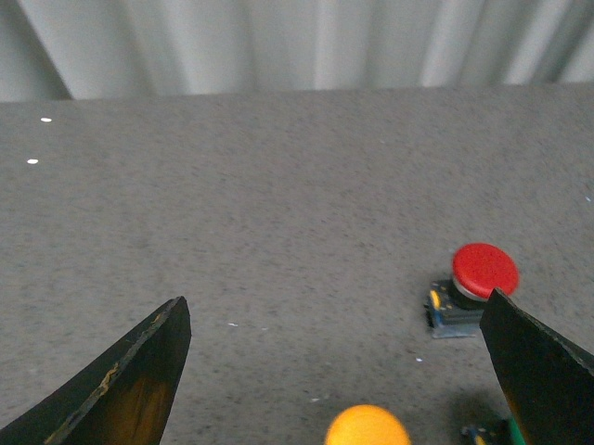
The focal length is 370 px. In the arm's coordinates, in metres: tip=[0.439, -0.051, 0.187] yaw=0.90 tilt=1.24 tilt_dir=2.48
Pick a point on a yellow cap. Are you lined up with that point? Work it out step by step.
Yellow cap: at (364, 424)
Spot straight below the gripper: (312, 441)
Gap right in the picture ~ 0.022 m
Gap up in the picture ~ -0.008 m, after correcting for the viewing angle (in raw pixels, the point is above the landing spot)
Picture right, in the arm's axes = (cos(yaw), sin(yaw)) = (cos(0.90), sin(0.90)) = (0.622, 0.783)
Picture up, in the arm's axes = (-sin(yaw), cos(yaw)) = (-0.783, 0.622)
Move = gap right * picture right + gap up * picture up = 0.022 * (0.622, 0.783) + (-0.008) * (-0.783, 0.622) = (0.020, 0.012) m
Goal = tip + move = (0.439, -0.051) + (0.020, 0.012) = (0.459, -0.039) m
Length of the move = sqrt(0.020**2 + 0.012**2) = 0.023 m
Lined up (within 0.02 m)? 0.023 >= 0.02, so no
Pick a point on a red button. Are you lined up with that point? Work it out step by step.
Red button: at (484, 268)
Spot straight below the gripper: (312, 441)
Gap right in the picture ~ 0.103 m
Gap up in the picture ~ 0.076 m
Picture right, in the arm's axes = (cos(yaw), sin(yaw)) = (cos(0.90), sin(0.90)) = (0.622, 0.783)
Picture up, in the arm's axes = (-sin(yaw), cos(yaw)) = (-0.783, 0.622)
Move = gap right * picture right + gap up * picture up = 0.103 * (0.622, 0.783) + 0.076 * (-0.783, 0.622) = (0.005, 0.128) m
Goal = tip + move = (0.439, -0.051) + (0.005, 0.128) = (0.444, 0.077) m
Length of the move = sqrt(0.005**2 + 0.128**2) = 0.128 m
Lined up (within 0.02 m)? 0.128 >= 0.02, so no
